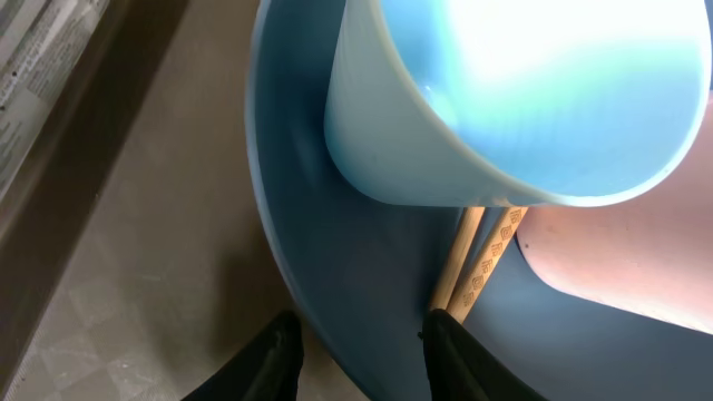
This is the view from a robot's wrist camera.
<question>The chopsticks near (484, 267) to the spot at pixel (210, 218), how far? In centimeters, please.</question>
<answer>9.8 centimeters.</answer>
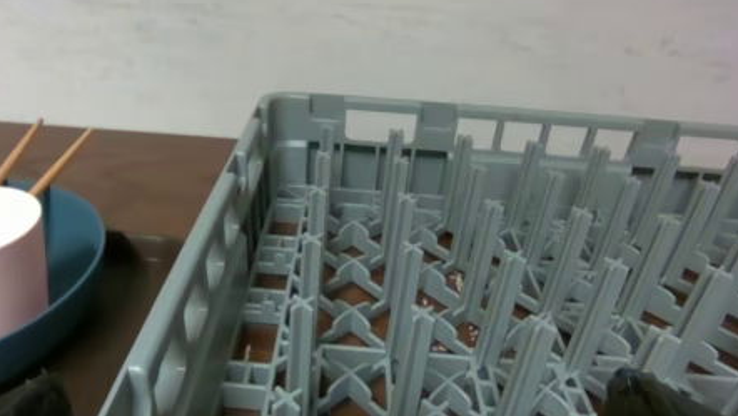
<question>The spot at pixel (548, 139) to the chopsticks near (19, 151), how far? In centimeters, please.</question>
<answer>45.2 centimeters.</answer>
